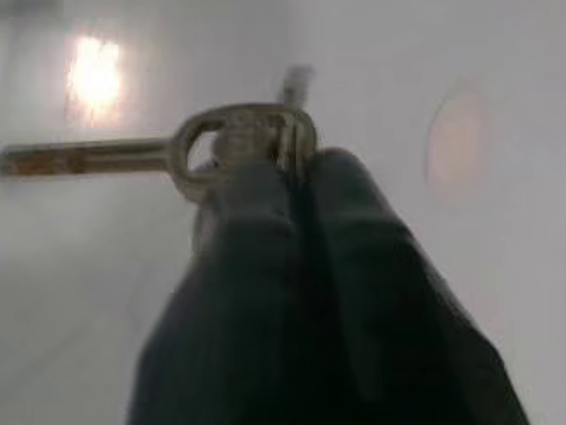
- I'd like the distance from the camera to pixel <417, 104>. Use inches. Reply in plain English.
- Looking through the camera, pixel <417, 104> is about 12 in away.
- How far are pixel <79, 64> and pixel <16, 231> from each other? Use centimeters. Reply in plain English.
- The segment joining pixel <79, 64> and pixel <16, 231> has a length of 5 cm.
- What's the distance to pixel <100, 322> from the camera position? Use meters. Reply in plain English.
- From the lens, pixel <100, 322> is about 0.20 m away.
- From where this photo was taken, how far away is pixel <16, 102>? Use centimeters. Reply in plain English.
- The range from the camera to pixel <16, 102> is 16 cm.
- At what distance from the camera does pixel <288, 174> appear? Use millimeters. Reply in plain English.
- In this image, the depth of pixel <288, 174> is roughly 96 mm.
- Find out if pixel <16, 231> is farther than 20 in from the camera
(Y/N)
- N
